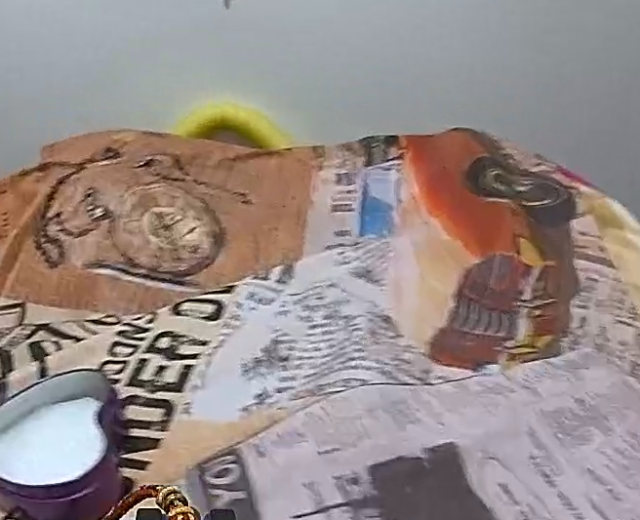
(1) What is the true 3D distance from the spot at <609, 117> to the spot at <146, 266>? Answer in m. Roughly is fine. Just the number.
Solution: 1.32
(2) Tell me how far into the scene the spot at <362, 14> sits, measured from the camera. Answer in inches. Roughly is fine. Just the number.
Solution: 54
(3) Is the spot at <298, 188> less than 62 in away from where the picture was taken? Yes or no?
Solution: Yes.
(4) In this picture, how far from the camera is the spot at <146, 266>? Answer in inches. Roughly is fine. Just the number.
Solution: 25
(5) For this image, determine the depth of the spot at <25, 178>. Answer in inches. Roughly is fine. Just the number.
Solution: 27
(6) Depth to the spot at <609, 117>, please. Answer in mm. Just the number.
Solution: 1440
